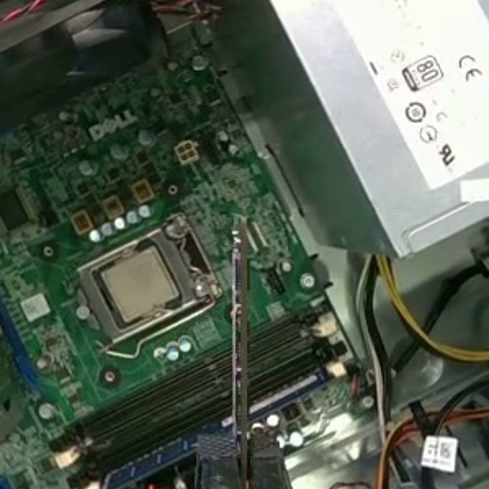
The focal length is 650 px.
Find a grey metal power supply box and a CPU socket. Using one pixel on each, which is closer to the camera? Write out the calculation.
Grey metal power supply box: at (409, 74), depth ≈ 21.2 cm
CPU socket: at (151, 283), depth ≈ 34.4 cm
Depths: 21.2 < 34.4
Closer to the camera: grey metal power supply box
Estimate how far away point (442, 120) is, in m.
0.211
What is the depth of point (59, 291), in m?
0.350
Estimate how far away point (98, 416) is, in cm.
34.3
